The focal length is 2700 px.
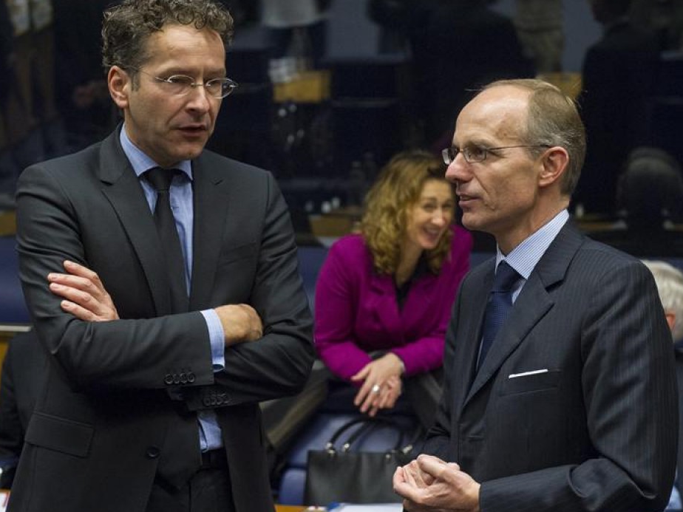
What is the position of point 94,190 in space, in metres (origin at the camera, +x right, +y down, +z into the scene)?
(-0.44, -0.12, 4.76)

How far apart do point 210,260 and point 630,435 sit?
111 cm

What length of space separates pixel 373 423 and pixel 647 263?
1127 mm

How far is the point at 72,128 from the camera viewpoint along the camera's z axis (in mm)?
10806

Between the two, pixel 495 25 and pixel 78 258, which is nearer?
pixel 78 258

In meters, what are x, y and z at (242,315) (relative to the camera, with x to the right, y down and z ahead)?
(-0.18, 0.11, 4.79)

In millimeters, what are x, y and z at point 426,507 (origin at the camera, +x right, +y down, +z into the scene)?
(130, 387, 4156)

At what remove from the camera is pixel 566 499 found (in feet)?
13.0

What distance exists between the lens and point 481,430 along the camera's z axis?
4.25 m

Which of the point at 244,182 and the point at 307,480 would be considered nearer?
the point at 244,182

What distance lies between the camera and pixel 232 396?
470 cm

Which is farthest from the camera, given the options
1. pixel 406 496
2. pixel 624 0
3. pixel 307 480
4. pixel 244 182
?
pixel 624 0

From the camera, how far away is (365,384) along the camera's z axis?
8734mm

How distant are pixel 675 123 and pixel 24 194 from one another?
210 inches

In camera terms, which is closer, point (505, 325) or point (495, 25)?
point (505, 325)

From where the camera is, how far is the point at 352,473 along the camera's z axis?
8.12m

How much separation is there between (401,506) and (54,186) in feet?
7.02

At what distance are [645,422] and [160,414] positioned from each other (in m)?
1.01

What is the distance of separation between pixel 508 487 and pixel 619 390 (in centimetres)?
24

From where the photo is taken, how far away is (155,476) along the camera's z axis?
4586 millimetres

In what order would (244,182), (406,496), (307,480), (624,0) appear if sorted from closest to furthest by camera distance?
(406,496) → (244,182) → (307,480) → (624,0)

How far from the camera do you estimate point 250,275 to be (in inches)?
194

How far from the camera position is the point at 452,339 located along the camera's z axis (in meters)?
4.79
